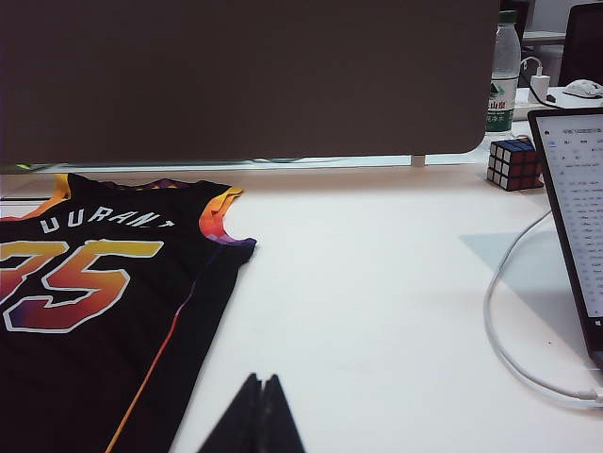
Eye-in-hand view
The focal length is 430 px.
Find a laptop. Give the pixel, then the depth in cm. Answer "can't see it" if you can't see it.
(575, 217), 33.8 cm
Say the depth of the spot at (221, 193).
65.9 cm
Give the depth of the bottle relative to the camera. Answer "can't see it" if you can't see it.
71.4 cm
